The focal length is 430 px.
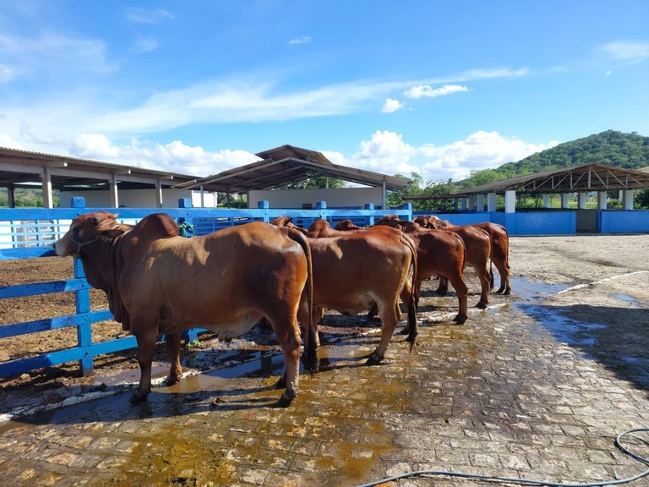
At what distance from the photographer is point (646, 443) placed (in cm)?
335

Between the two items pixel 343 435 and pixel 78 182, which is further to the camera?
pixel 78 182

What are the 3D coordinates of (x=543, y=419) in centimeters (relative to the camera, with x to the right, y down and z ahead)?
(194, 156, 376)

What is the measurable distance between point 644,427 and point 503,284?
20.5 ft

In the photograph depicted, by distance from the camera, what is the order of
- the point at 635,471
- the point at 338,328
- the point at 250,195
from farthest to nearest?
the point at 250,195 → the point at 338,328 → the point at 635,471

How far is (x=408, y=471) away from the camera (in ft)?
10.00

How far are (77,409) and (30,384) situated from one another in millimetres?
959

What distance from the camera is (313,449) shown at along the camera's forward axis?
3.33 metres

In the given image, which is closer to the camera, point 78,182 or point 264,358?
point 264,358

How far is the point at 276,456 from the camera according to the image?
3244 millimetres

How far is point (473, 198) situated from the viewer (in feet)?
139

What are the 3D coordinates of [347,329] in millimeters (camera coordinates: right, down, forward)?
(381, 1407, 6992)

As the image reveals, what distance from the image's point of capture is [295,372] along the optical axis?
4.22 metres

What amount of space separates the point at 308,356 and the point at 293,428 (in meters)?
1.13

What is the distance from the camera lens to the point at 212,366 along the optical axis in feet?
17.3

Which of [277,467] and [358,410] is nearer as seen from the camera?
[277,467]

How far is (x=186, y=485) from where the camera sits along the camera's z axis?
2.90 meters

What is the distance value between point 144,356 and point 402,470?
2.71 m

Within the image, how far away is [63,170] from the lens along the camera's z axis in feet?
71.7

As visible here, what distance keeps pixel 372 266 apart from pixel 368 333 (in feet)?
5.99

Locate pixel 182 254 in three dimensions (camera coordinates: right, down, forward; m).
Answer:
(-1.42, 0.11, 4.28)

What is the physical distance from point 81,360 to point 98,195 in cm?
3494

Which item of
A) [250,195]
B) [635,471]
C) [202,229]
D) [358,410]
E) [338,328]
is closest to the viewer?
[635,471]
